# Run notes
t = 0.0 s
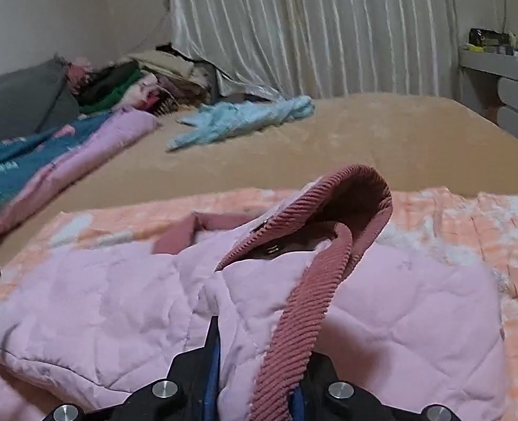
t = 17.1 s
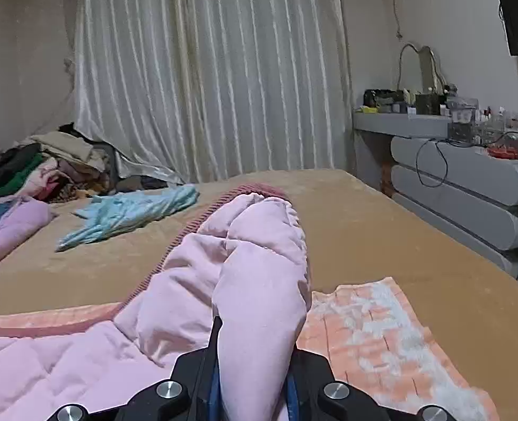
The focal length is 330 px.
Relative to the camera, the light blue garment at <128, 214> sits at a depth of 40 in.
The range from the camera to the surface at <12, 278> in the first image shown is 19 in.
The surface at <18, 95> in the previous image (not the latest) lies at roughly 56 in from the camera.
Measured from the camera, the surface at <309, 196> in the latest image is 45 in away.
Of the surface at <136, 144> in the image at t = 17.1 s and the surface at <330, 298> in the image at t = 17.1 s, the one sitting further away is the surface at <136, 144> in the image at t = 17.1 s.
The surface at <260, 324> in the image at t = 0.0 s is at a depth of 4 in.
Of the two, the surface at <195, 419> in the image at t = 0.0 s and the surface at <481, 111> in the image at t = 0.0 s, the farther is the surface at <481, 111> in the image at t = 0.0 s.
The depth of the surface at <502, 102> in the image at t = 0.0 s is 60 in.
